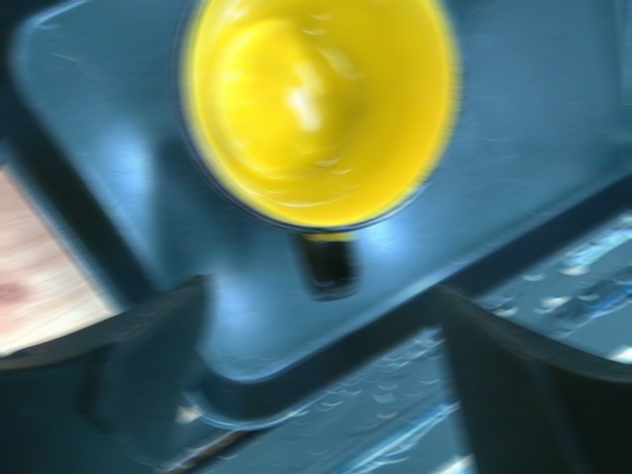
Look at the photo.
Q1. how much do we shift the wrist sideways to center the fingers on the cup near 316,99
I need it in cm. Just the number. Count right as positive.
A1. -0.4

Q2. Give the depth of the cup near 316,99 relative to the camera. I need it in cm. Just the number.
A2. 17.3

